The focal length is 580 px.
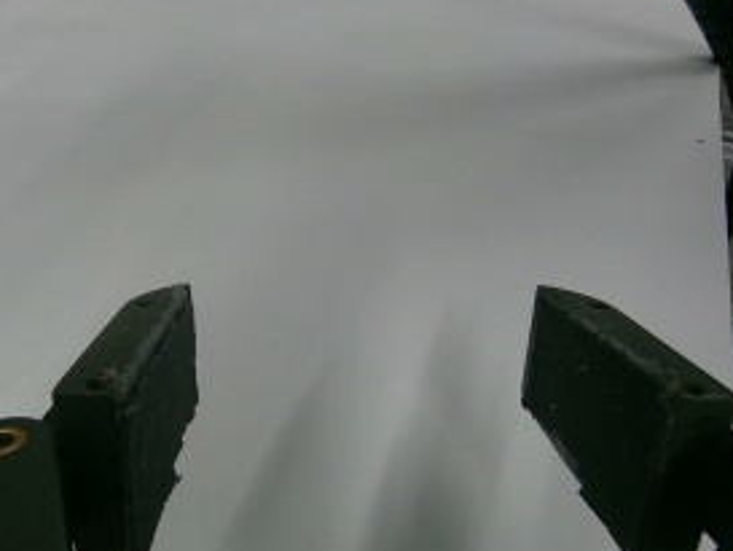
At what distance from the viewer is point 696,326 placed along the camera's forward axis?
16.1cm

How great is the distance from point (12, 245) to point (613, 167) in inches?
7.43

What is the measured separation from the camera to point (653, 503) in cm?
7.2

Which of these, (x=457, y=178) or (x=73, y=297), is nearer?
(x=73, y=297)

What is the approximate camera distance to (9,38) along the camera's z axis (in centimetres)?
22.5

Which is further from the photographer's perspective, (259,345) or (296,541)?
(259,345)

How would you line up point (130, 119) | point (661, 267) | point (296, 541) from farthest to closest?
point (130, 119) → point (661, 267) → point (296, 541)

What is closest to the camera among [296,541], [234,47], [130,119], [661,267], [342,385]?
[296,541]

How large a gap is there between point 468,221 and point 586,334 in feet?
0.319

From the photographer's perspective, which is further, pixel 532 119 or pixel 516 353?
pixel 532 119

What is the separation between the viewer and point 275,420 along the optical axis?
0.445 ft

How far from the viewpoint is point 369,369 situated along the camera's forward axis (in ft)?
0.478

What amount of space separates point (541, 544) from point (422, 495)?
0.026 meters

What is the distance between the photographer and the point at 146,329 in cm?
8.0

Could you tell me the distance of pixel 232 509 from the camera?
0.401 ft

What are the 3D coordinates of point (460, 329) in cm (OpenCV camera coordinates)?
(2.4, 1.4, 15.5)

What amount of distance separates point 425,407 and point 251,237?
7.0 centimetres

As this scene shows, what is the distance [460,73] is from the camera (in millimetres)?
225

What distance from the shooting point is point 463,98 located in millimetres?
216

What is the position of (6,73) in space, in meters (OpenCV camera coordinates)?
(-0.137, -0.077, 0.211)

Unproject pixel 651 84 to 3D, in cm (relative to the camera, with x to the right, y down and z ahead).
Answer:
(10.5, -7.0, 22.7)

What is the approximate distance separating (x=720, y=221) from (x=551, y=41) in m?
0.101
